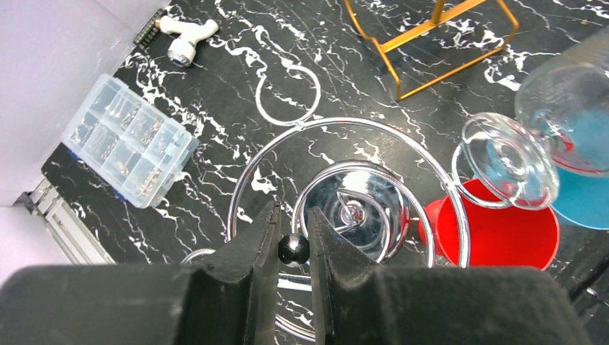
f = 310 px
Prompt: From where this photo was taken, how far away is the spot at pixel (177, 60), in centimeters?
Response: about 49.2 centimeters

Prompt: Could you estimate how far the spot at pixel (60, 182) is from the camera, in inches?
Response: about 21.5 inches

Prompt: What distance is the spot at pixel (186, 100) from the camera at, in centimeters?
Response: about 50.6 centimeters

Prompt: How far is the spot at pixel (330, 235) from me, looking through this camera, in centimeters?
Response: about 10.9 centimeters

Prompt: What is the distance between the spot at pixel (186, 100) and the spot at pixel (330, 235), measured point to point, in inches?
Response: about 18.3 inches

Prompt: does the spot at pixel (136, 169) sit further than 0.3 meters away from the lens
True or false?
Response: true

